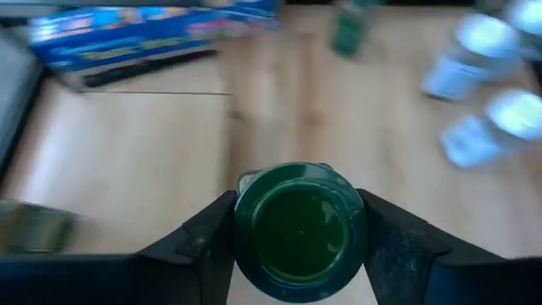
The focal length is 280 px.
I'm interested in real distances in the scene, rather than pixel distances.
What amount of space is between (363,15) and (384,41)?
0.324ft

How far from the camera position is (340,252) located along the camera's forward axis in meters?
0.09

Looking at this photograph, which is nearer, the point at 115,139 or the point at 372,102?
the point at 115,139

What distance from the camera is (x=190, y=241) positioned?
0.07 m

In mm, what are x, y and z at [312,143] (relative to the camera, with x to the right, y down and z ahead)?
(53, -15, 361)

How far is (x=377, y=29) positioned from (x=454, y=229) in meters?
0.31

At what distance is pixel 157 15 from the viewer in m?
0.38

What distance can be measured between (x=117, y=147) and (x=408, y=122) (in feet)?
1.22

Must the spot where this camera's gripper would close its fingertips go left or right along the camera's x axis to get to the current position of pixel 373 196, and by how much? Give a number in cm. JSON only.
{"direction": "right", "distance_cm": 2.5}

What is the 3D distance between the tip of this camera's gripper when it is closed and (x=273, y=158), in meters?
0.25

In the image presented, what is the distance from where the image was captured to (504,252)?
1.008ft

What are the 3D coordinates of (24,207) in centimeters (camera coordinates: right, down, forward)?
(-20.1, 4.3, 22.0)

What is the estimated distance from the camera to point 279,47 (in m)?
0.42

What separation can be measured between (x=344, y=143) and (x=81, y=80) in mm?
391

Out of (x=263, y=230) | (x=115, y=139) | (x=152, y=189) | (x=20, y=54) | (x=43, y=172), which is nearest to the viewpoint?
(x=263, y=230)

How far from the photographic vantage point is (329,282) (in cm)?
8.6

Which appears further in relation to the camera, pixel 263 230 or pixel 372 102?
pixel 372 102

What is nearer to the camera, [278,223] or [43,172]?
[278,223]

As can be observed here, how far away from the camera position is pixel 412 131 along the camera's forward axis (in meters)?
0.36

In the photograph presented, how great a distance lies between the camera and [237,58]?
41.5 cm

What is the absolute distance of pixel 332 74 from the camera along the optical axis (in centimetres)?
40.0

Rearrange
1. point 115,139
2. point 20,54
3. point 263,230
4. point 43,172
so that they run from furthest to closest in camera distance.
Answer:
point 20,54
point 43,172
point 115,139
point 263,230

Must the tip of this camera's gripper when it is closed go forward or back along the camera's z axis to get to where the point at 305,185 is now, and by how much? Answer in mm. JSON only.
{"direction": "back", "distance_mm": 25}

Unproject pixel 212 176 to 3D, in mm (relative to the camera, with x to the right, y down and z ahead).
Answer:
(-66, 24, 302)

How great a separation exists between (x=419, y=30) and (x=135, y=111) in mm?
434

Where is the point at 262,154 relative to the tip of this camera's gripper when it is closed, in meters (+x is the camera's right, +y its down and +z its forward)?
(-0.024, -0.019, 0.248)

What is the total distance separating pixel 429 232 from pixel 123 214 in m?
0.30
